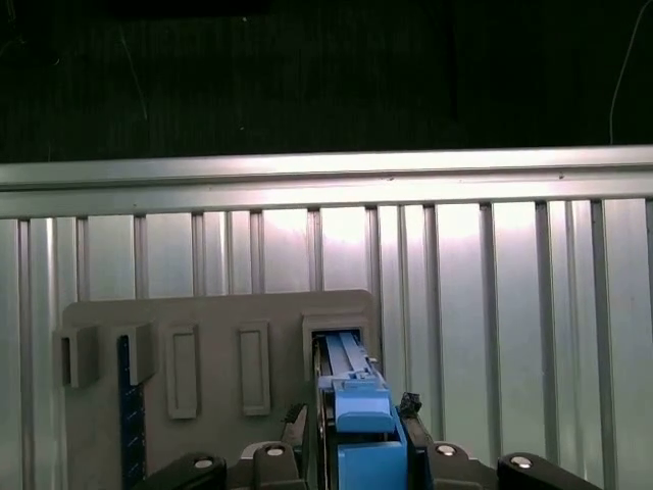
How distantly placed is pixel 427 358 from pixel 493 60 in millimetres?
1088

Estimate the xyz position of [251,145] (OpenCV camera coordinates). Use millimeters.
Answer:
(-202, -280, 1086)

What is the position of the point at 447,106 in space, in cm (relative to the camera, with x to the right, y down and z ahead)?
(32.8, -38.9, 109.3)

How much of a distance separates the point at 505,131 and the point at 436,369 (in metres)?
1.00

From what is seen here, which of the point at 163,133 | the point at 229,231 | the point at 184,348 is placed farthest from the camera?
the point at 163,133

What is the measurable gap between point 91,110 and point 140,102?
0.445 ft

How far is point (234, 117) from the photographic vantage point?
1087 millimetres

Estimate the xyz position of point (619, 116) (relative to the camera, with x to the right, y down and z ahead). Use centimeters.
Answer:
(81.4, -36.8, 110.8)

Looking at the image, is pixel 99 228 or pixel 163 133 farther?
pixel 163 133

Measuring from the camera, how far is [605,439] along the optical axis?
278 millimetres

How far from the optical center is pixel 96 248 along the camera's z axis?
0.27 metres

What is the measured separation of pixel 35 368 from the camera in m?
0.27

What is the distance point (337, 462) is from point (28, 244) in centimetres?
26.6

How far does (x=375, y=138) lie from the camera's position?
108.8cm

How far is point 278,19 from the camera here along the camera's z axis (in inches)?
43.05

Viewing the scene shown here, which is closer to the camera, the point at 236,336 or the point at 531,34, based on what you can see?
the point at 236,336

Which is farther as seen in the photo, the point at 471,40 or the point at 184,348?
the point at 471,40

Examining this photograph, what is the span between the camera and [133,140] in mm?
1086

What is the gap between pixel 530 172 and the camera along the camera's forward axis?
28.0 centimetres

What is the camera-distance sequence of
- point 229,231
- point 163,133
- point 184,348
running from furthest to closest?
point 163,133 > point 229,231 > point 184,348

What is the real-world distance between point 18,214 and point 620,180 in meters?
0.42

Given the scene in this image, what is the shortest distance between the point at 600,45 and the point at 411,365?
1.27m

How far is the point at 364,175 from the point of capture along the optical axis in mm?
278
